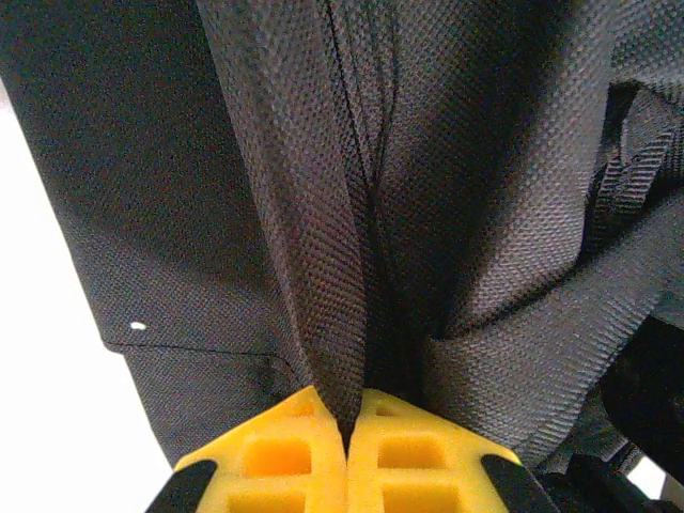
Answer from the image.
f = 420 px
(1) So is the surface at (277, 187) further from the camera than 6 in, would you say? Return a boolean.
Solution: False
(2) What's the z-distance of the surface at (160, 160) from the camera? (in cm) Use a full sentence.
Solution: The z-distance from the camera to the surface at (160, 160) is 11.6 cm.
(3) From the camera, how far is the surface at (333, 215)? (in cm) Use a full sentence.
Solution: From where the picture was taken, the surface at (333, 215) is about 7.2 cm away.
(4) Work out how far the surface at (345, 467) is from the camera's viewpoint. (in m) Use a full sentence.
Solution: In camera coordinates, the surface at (345, 467) has a depth of 0.062 m.
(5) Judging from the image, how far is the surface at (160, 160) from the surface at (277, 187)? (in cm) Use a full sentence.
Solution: The segment joining the surface at (160, 160) and the surface at (277, 187) has a length of 6.6 cm.
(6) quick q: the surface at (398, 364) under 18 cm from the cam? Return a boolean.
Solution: True
